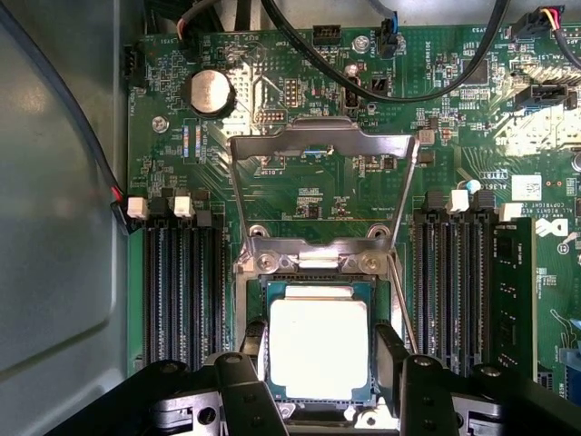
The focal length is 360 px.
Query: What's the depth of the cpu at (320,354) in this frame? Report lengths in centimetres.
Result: 14.7
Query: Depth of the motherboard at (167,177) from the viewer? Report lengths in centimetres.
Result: 16.9
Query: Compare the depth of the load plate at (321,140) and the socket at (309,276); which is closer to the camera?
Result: load plate
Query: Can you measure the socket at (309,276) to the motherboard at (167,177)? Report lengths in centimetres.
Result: 8.1
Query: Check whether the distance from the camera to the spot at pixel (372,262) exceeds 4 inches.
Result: Yep
